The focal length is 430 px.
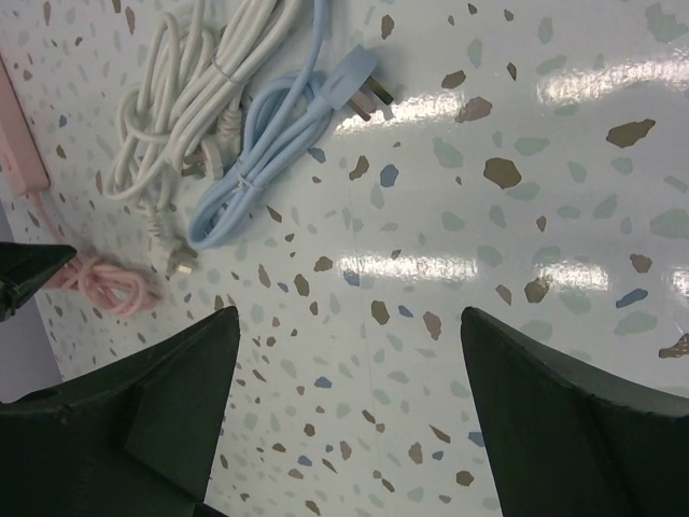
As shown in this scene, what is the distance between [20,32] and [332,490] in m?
0.571

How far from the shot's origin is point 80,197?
484mm

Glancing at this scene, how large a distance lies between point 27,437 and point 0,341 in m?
0.791

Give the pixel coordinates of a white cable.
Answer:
(184, 97)

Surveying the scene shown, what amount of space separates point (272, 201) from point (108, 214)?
9.65 inches

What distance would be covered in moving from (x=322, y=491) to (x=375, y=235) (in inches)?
10.70

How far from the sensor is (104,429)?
6.9 cm

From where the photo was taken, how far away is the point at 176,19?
11.83 inches

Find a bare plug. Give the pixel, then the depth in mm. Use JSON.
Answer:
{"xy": [350, 78], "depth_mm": 232}

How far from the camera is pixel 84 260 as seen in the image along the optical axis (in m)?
0.481

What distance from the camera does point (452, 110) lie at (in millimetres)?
241

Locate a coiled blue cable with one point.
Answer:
(282, 129)

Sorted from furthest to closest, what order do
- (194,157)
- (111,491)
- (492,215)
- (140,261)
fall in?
(140,261) → (194,157) → (492,215) → (111,491)

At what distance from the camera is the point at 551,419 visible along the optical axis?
3.16 inches

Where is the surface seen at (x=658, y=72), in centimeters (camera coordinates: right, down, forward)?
(13.8, -8.7, 18.9)

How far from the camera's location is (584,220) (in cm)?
22.2

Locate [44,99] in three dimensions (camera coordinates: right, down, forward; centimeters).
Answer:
(-34.0, -18.2, 46.1)

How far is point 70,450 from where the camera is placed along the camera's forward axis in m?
0.061

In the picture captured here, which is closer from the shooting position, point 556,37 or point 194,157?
point 556,37

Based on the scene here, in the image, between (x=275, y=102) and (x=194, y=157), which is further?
(x=194, y=157)
